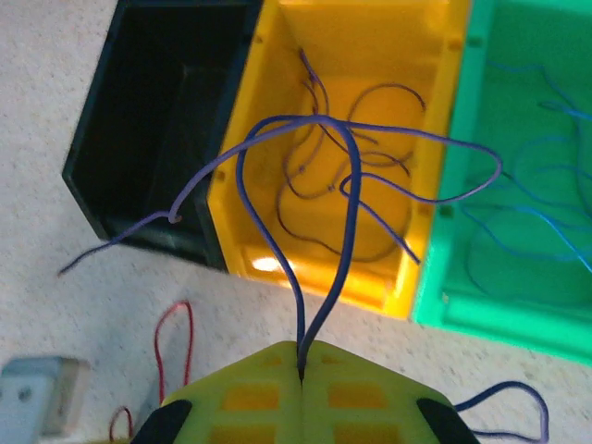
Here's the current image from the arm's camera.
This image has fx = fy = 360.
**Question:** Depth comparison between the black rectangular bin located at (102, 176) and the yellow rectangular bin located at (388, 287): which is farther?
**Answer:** the black rectangular bin

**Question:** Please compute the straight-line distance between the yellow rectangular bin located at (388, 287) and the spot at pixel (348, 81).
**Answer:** roughly 16.4 centimeters

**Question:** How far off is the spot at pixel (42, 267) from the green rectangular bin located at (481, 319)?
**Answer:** The distance is about 37.5 centimeters.

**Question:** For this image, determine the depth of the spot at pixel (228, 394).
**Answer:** About 6.9 centimeters from the camera.

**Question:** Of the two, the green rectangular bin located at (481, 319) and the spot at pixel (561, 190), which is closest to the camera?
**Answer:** The green rectangular bin located at (481, 319) is in front.

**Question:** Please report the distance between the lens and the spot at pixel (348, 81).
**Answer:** The camera is 27.9 centimeters from the spot at pixel (348, 81).

